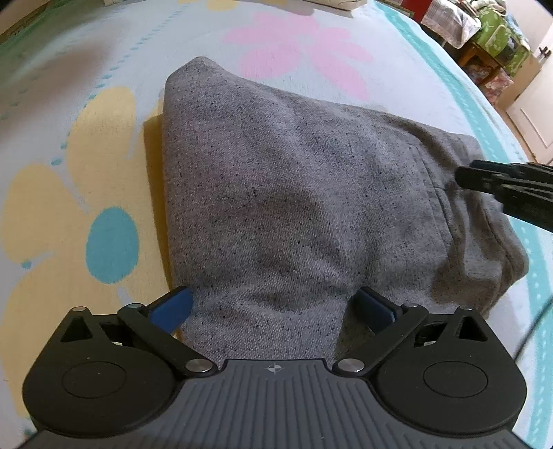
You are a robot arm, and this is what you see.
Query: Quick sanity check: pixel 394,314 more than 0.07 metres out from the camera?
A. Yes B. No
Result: A. Yes
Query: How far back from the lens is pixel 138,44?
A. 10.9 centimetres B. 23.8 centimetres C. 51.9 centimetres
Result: B. 23.8 centimetres
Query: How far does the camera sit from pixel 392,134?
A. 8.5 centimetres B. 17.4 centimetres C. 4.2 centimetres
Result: B. 17.4 centimetres
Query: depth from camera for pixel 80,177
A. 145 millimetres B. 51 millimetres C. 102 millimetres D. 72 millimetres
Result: A. 145 millimetres
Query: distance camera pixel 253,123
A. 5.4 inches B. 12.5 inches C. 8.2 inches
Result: A. 5.4 inches
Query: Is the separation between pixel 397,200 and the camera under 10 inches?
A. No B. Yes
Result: B. Yes
